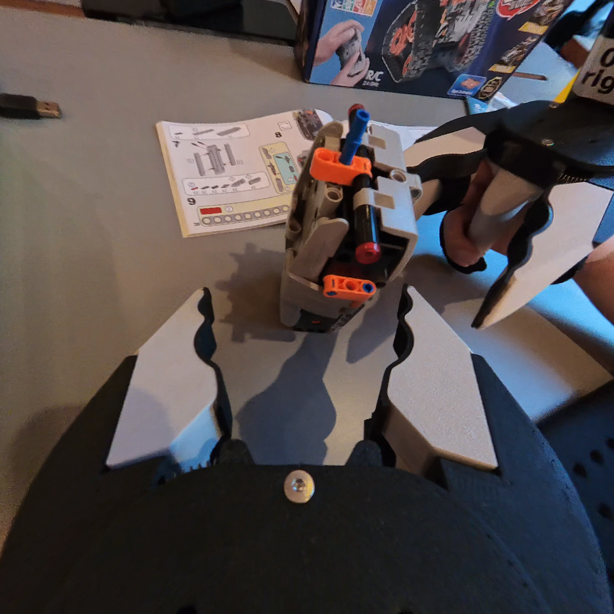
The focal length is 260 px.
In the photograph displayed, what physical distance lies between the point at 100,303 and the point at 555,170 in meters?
0.279

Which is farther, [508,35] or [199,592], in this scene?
[508,35]

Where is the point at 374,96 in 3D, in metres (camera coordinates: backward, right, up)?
(-0.340, 0.089, 0.279)

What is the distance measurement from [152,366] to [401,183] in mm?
117

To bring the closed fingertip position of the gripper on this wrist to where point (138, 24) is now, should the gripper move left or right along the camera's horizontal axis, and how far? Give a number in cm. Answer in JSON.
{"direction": "left", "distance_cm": 18.6}

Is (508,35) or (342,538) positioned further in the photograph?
(508,35)

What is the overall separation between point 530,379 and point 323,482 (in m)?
0.250

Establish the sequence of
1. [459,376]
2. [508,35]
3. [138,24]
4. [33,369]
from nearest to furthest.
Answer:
[459,376] → [33,369] → [138,24] → [508,35]

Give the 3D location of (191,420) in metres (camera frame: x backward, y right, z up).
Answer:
(-0.066, -0.030, -0.029)

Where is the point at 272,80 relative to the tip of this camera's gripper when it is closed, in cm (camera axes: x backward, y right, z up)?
(-14.7, -4.0, 24.9)

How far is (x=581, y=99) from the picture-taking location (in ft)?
0.518

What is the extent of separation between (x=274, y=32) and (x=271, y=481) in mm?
496

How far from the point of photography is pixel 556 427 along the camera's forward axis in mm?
190

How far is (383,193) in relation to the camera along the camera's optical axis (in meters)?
0.102

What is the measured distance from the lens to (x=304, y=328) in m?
0.171

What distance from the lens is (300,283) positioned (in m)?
0.121

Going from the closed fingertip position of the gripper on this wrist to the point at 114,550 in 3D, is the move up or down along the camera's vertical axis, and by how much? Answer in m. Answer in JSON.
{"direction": "down", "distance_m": 0.055}

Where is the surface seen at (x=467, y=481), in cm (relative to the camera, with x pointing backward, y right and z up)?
(-5.4, 3.4, -3.7)

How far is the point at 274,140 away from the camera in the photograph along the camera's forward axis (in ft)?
0.809

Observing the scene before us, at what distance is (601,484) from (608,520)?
0.020 m

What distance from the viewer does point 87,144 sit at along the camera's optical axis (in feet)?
0.672

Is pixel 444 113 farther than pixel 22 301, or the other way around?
pixel 444 113

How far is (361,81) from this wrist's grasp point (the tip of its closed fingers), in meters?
0.333

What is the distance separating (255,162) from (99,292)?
166 mm

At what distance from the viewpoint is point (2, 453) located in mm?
124

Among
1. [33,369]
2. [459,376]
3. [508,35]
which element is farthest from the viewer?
[508,35]

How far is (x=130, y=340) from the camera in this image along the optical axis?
0.156 m
